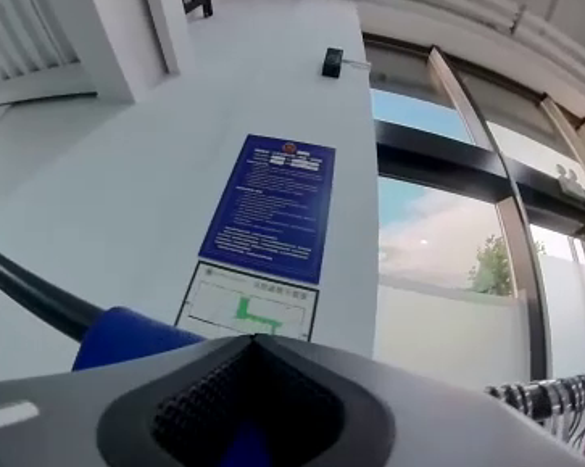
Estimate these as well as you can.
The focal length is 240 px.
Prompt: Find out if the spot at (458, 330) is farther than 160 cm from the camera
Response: no

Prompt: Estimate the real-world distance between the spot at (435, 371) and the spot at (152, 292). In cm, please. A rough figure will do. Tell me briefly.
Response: About 98 cm.

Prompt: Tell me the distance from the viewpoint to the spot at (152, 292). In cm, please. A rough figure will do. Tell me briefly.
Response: 52 cm or so.

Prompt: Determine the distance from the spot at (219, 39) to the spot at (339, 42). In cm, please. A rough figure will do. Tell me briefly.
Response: roughly 74 cm

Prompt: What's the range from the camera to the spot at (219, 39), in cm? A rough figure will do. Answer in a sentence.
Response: It's roughly 120 cm from the lens.

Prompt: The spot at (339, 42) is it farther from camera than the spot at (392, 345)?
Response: yes

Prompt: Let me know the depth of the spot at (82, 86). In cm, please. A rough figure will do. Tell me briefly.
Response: 86 cm from the camera.

